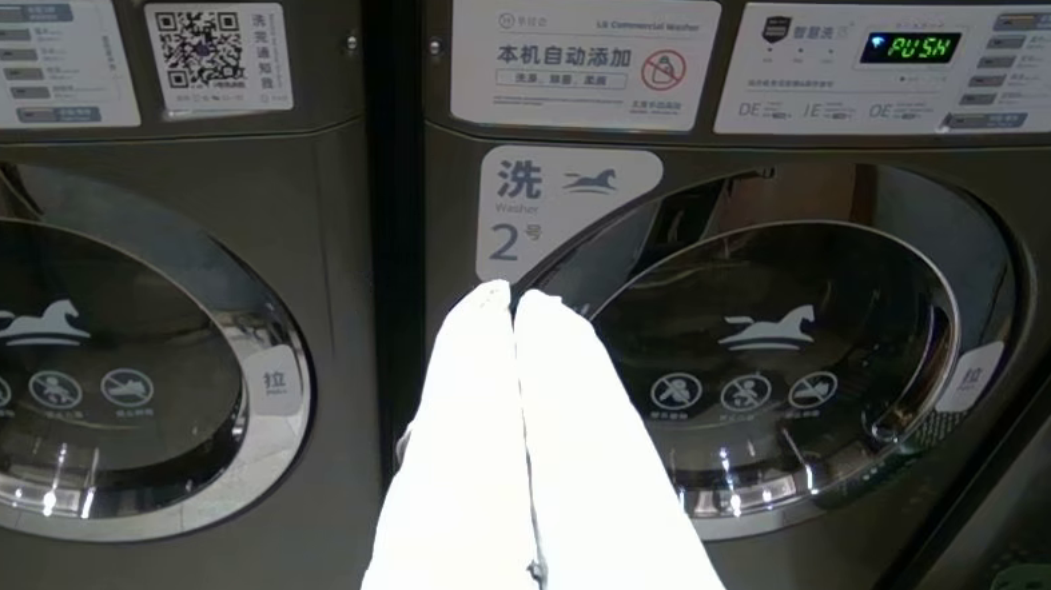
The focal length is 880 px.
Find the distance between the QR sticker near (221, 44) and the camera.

approx. 659 millimeters

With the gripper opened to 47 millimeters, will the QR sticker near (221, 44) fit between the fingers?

nope

